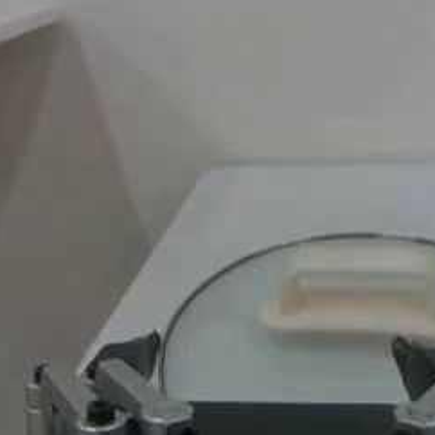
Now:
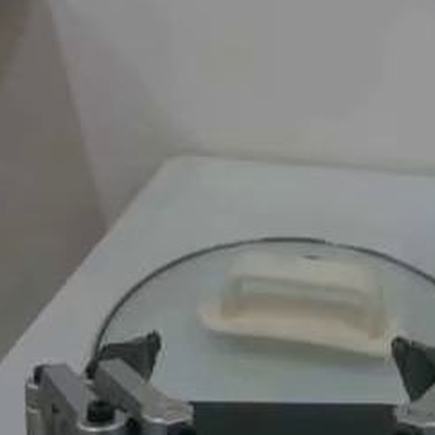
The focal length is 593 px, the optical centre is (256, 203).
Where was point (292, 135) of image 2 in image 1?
[325, 136]
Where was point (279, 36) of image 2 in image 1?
[304, 40]
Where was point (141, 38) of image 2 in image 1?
[168, 56]
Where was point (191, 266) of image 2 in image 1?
[243, 271]
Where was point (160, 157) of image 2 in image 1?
[197, 171]
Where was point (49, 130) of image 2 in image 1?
[86, 156]
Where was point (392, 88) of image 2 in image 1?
[422, 79]
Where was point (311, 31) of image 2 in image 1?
[336, 31]
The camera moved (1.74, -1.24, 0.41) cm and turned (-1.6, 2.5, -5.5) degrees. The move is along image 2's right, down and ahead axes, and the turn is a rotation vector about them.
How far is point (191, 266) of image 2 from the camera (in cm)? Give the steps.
Same point in image 1: (243, 271)
Lens distortion: small
With the camera's turn undone = (243, 271) rotated by (1.6, -2.5, 5.5) degrees = (212, 252)
Disparity in x = 212 - 191 = 21 px
Pixels from centre = 212 - 256 = -44 px
Depth = (focal length * move right - pixels from centre * move ahead) / disparity = (593 * 1.74 - (-44) * 0.41) / 21 = (1031.82 - (-18.04)) / 21 = 1049.86 / 21 = 50.0 cm
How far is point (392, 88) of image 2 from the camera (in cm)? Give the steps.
Same point in image 1: (422, 79)
Lens distortion: small
With the camera's turn undone = (422, 79) rotated by (1.6, -2.5, 5.5) degrees = (407, 78)
Disparity in x = 407 - 392 = 15 px
Pixels from centre = 407 - 256 = 151 px
Depth = (focal length * move right - pixels from centre * move ahead) / disparity = (593 * 1.74 - 151 * 0.41) / 15 = (1031.82 - 61.91) / 15 = 969.91 / 15 = 64.7 cm
